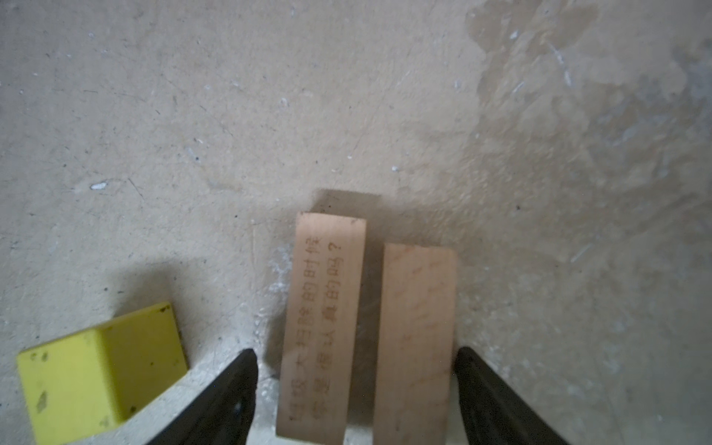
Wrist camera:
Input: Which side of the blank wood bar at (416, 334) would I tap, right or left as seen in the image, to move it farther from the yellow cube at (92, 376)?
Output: left
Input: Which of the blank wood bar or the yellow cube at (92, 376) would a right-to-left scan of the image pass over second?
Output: the yellow cube
